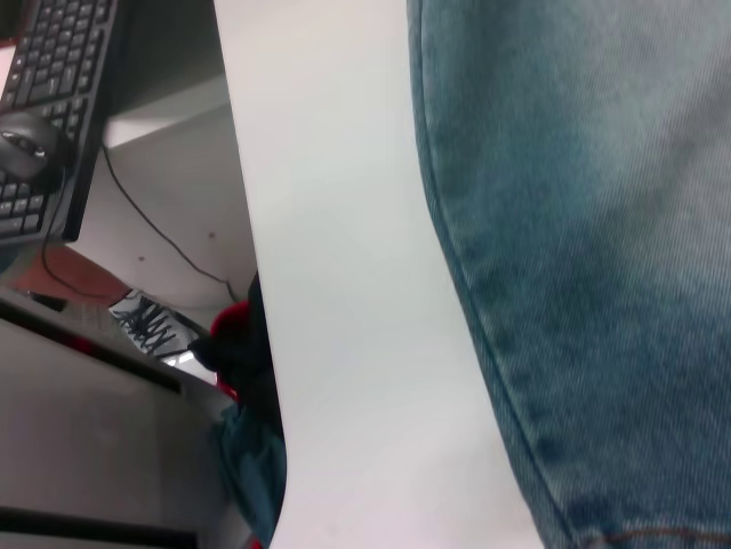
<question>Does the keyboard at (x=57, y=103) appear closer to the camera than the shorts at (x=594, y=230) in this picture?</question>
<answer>Nope.</answer>
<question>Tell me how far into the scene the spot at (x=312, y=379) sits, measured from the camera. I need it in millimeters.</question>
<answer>263 mm.</answer>
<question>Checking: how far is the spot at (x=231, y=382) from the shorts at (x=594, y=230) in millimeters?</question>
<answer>613 mm.</answer>
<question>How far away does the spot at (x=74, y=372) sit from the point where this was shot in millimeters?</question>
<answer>593 mm.</answer>
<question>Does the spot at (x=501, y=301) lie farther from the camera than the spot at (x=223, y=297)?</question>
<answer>Nope.</answer>
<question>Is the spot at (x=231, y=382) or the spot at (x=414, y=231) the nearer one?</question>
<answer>The spot at (x=414, y=231).</answer>
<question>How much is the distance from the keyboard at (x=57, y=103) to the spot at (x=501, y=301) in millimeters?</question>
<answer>568 mm.</answer>
